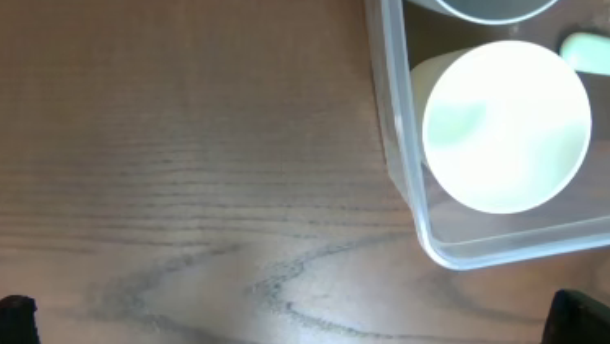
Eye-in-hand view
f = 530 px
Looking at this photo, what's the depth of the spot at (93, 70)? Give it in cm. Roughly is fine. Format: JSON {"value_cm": 29}
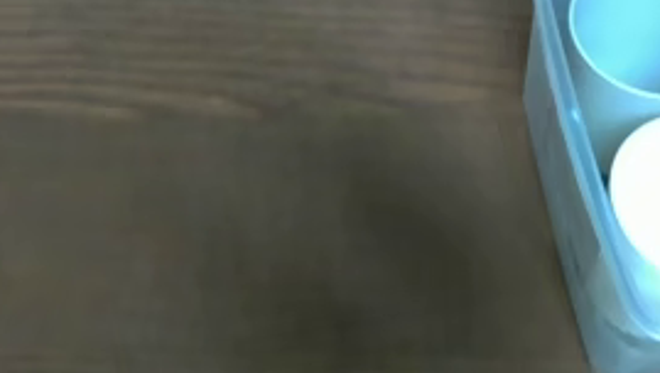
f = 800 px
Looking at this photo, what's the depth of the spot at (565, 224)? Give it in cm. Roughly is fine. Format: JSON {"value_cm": 34}
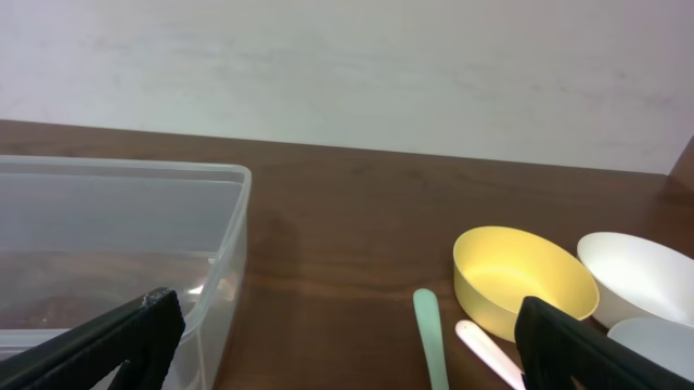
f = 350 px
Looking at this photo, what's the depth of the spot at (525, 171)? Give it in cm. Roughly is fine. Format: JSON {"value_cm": 59}
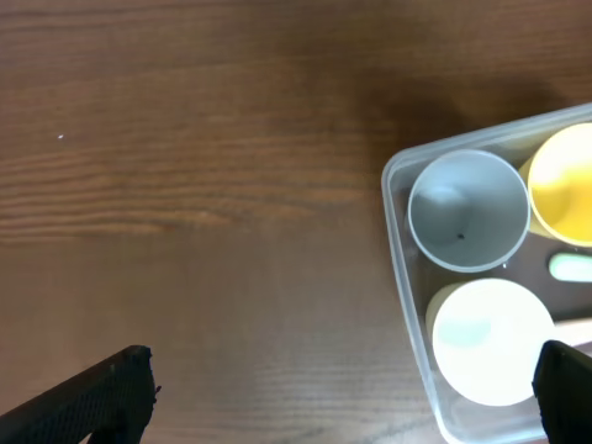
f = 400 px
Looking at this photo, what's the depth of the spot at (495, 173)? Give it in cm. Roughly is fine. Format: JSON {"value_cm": 25}
